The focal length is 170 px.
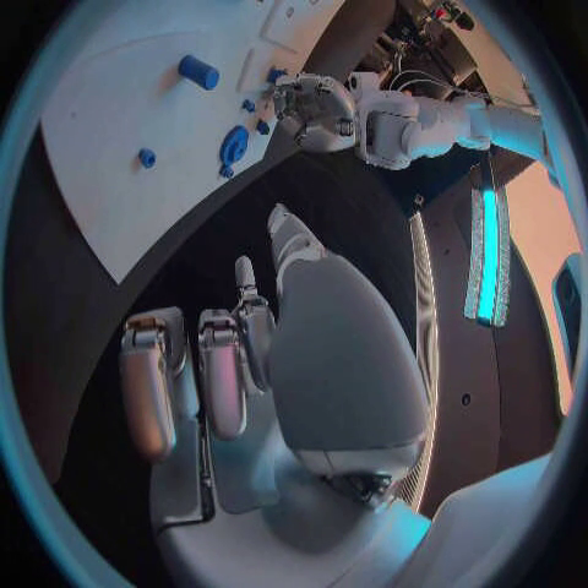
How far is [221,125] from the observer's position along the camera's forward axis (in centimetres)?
17.5

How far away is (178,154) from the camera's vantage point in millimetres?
146

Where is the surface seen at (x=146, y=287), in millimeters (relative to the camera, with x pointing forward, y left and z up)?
(248, 278, 11)

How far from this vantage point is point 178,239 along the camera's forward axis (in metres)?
0.284

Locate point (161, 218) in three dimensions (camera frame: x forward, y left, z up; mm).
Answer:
(188, 188, 89)

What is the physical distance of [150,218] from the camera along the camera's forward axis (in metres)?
0.166

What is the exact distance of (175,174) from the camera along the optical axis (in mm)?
165

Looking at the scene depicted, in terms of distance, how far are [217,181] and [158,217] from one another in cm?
13.1

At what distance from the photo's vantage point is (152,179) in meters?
0.133

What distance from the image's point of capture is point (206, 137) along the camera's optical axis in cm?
16.9

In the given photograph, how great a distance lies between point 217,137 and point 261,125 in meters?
0.107

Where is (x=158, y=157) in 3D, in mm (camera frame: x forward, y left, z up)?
(122, 143, 120)

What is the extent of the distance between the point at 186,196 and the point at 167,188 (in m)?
0.053

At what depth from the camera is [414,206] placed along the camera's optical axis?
2095 millimetres

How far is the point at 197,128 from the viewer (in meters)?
0.144
